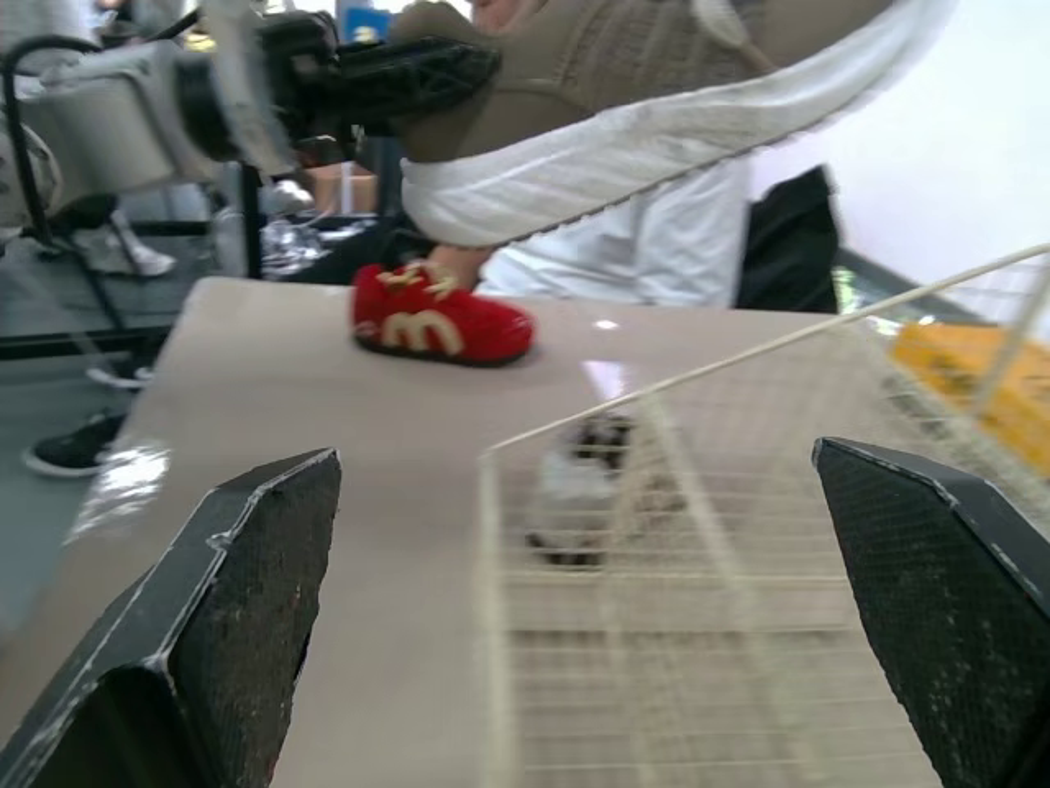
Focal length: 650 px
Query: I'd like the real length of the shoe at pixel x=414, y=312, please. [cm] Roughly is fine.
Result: 15 cm
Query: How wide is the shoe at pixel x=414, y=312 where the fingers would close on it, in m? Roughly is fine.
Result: 0.07 m
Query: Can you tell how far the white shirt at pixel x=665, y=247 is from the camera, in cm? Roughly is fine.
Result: 85 cm
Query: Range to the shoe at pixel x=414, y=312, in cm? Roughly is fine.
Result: 52 cm
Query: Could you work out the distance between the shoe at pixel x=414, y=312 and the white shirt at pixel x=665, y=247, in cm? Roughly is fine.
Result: 45 cm
